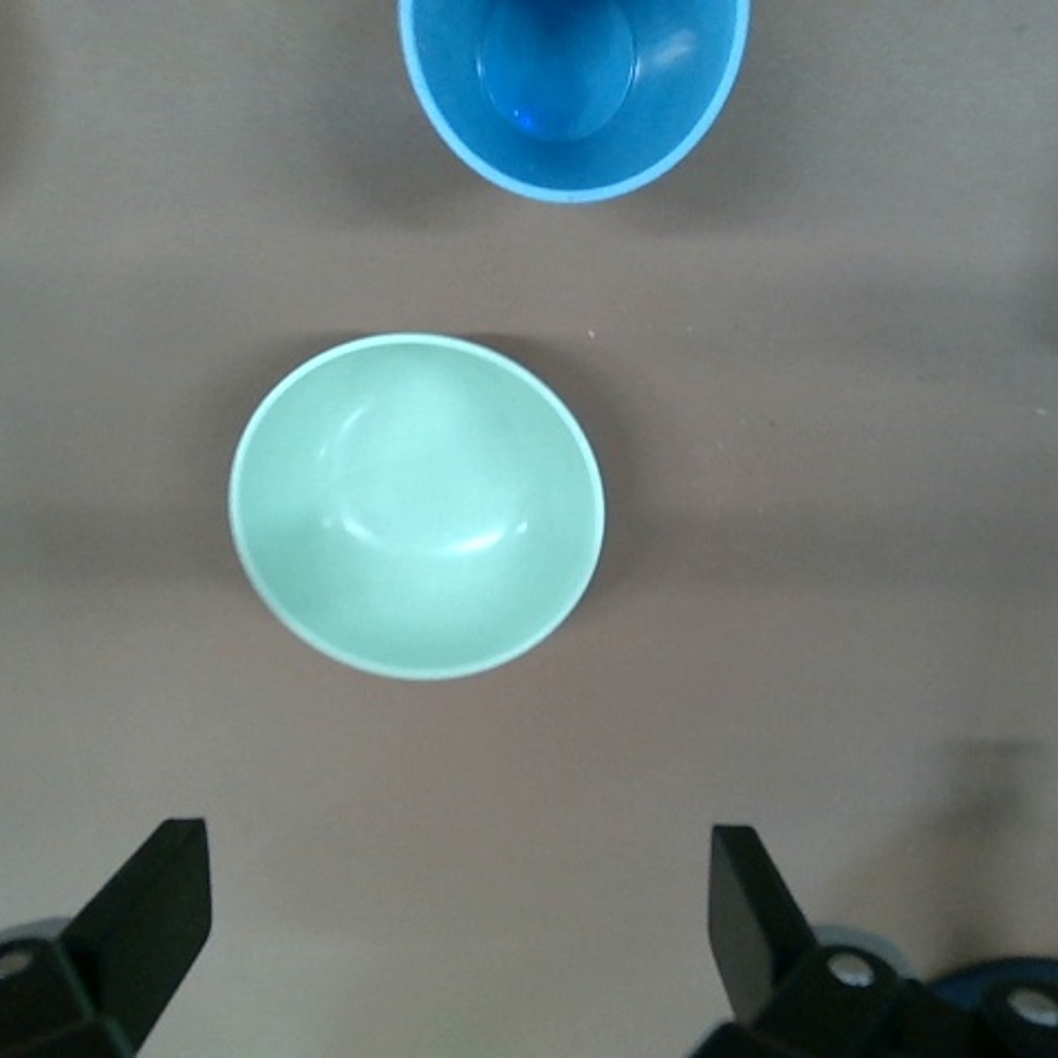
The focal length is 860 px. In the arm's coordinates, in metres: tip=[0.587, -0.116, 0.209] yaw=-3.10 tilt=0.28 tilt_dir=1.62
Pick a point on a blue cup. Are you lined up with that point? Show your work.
Blue cup: at (569, 100)
Spot straight below the gripper: (490, 488)
Error right in the picture: about 0.031 m
Error up in the picture: about 0.144 m
Picture right, in the arm's axes = (cos(yaw), sin(yaw)) = (cos(-3.10), sin(-3.10)) = (-0.999, -0.042)
Picture up, in the arm's axes = (-sin(yaw), cos(yaw)) = (0.042, -0.999)
Move = error right * picture right + error up * picture up = 0.031 * (-0.999, -0.042) + 0.144 * (0.042, -0.999) = (-0.025, -0.145) m
Goal = tip + move = (0.587, -0.116) + (-0.025, -0.145) = (0.562, -0.261) m
Length of the move = sqrt((-0.025)^2 + (-0.145)^2) = 0.147 m
Lined up (within 0.02 m)? 0.147 >= 0.02, so no
